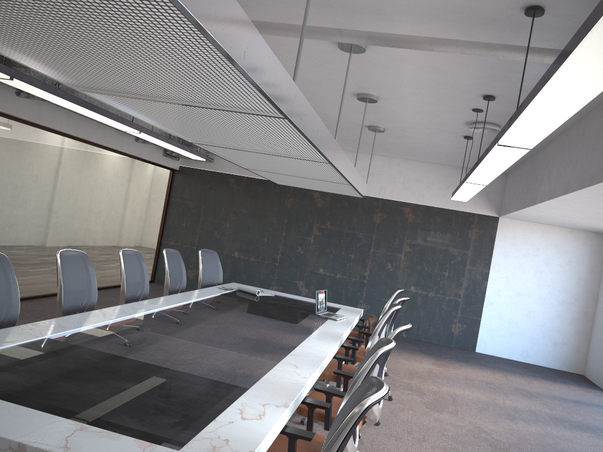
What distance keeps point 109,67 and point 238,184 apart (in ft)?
26.9

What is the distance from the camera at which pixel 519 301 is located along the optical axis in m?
9.56

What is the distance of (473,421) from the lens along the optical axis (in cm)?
553

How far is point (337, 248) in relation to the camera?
10.3 meters

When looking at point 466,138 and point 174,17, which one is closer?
point 174,17

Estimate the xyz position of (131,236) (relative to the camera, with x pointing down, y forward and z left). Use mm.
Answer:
(206, 9890, 3229)

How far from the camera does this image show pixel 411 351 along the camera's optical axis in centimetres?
869

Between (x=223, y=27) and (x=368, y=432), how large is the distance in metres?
3.92

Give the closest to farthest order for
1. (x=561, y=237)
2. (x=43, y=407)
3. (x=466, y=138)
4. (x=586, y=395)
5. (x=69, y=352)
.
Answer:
(x=43, y=407), (x=69, y=352), (x=466, y=138), (x=586, y=395), (x=561, y=237)

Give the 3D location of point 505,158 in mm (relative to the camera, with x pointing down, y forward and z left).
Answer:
(-485, 3727, -1456)

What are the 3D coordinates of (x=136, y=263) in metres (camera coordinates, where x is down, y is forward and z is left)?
(0.39, 5.41, 1.71)

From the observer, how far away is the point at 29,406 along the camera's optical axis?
2236 mm

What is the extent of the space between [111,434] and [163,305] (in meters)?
2.89

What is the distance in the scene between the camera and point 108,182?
349 inches

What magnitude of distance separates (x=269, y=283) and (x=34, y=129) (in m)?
5.22

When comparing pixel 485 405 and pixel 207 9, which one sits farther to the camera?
pixel 485 405

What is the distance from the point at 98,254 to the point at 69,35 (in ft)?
24.2

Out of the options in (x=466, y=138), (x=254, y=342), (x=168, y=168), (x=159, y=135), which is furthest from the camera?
(x=168, y=168)

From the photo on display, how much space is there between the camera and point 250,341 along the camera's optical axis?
414cm

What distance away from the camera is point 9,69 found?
410cm

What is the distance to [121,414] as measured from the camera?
2325mm

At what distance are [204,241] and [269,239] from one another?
4.66 ft

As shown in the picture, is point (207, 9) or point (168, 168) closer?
point (207, 9)
